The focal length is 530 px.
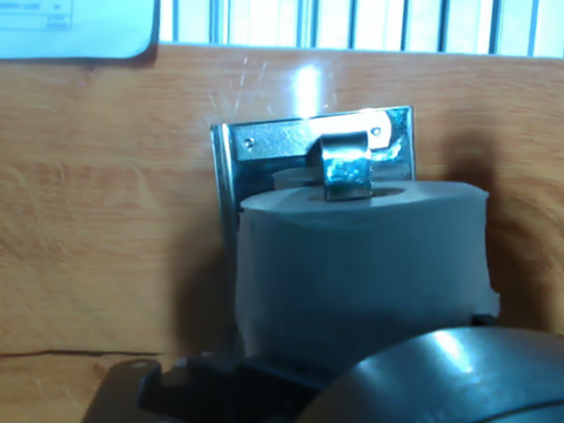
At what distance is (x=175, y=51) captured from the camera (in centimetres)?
27.3

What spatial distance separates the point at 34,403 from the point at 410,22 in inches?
11.50

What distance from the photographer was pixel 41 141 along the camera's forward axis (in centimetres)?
27.8

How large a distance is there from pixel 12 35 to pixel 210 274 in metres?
0.158

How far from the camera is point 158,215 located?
0.284 metres

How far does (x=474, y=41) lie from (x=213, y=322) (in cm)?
20.3

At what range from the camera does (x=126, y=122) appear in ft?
0.909

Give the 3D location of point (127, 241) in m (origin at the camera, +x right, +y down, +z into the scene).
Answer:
(-0.084, 0.016, 0.286)

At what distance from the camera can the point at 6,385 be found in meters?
0.296

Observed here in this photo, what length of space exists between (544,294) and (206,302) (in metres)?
0.184

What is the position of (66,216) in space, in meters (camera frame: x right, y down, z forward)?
(-0.116, 0.003, 0.283)

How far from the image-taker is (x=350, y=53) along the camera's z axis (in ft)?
0.902

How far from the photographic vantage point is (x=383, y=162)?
0.274 m

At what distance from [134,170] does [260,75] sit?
0.083m

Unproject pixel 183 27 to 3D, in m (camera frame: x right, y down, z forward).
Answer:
(-0.051, -0.095, 0.273)

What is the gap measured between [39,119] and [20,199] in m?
0.044

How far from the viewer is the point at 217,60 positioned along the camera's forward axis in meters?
0.274

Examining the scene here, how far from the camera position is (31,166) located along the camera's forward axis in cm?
27.9
